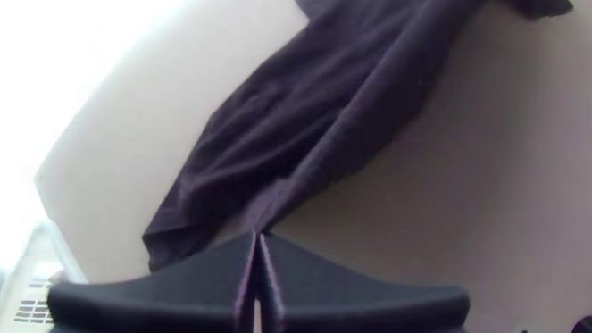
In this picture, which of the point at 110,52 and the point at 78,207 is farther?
the point at 110,52

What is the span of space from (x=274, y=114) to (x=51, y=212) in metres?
0.377

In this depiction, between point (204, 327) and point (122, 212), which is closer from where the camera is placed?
point (204, 327)

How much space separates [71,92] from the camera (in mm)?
496

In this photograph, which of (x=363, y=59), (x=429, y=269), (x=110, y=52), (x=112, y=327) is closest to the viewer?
(x=112, y=327)

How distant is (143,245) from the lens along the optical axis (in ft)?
1.032

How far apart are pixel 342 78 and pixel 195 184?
188 mm

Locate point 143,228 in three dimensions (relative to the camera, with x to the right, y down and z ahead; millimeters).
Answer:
(-175, 74, 321)

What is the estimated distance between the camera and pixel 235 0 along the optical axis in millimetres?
415

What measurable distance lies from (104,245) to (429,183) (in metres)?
0.378

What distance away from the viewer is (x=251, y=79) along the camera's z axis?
1.126 feet

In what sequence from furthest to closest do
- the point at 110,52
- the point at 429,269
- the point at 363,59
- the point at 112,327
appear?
the point at 110,52 > the point at 363,59 > the point at 429,269 > the point at 112,327

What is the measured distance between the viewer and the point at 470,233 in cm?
25.5

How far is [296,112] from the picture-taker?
0.994 ft

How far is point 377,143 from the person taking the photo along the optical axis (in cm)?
29.3

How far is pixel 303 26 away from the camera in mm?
370

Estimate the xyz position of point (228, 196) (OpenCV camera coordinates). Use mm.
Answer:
(-67, 30, 299)

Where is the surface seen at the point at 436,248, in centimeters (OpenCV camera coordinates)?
(13.1, 7.5, 25.8)

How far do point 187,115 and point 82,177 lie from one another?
0.192 m

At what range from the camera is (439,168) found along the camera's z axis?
0.281 meters

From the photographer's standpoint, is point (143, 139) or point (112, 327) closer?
point (112, 327)

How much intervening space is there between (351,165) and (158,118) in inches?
9.86

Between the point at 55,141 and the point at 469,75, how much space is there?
624 millimetres
